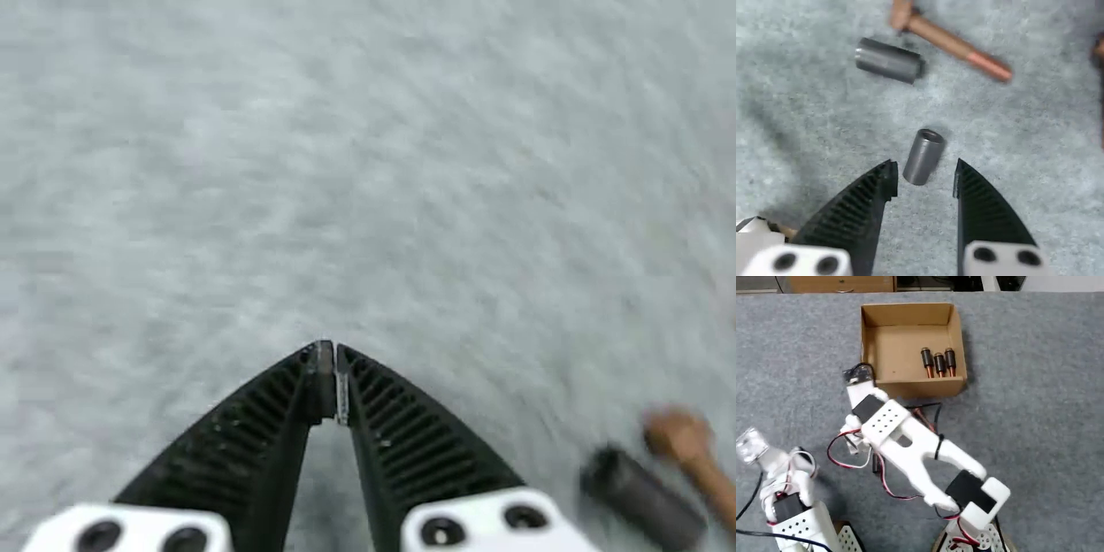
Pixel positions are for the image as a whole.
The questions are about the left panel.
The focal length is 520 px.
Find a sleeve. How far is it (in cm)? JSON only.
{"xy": [639, 499], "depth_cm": 15.1}
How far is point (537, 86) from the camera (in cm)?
19.6
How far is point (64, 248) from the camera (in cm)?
15.1
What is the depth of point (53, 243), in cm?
15.1
